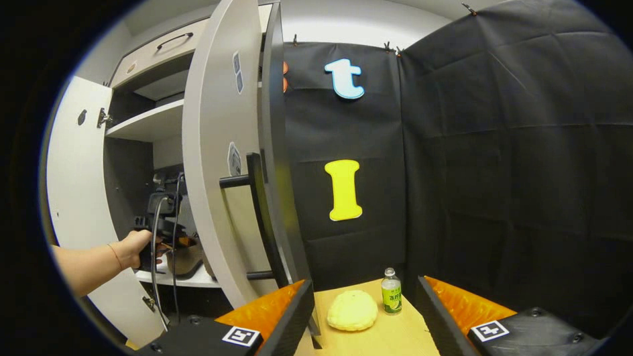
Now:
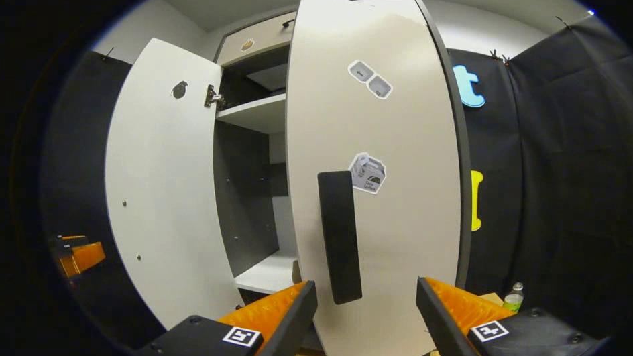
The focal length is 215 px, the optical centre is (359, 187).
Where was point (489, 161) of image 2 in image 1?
[366, 149]
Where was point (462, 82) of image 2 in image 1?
[342, 75]
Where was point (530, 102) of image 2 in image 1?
[414, 91]
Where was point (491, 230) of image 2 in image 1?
[379, 217]
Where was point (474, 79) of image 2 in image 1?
[356, 71]
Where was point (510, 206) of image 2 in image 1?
[393, 192]
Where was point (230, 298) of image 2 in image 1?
[134, 291]
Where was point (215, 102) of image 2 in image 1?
[105, 122]
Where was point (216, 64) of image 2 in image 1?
[109, 88]
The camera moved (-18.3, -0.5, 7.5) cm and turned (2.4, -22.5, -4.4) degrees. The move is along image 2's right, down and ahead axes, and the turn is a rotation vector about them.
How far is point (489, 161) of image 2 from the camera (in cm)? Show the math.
In image 1: (366, 149)
Lens distortion: too large to triangulate
Estimated depth ≈ 93.5 cm
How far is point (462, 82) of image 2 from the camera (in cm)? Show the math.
In image 1: (342, 75)
Lens distortion: too large to triangulate
Estimated depth ≈ 91.8 cm
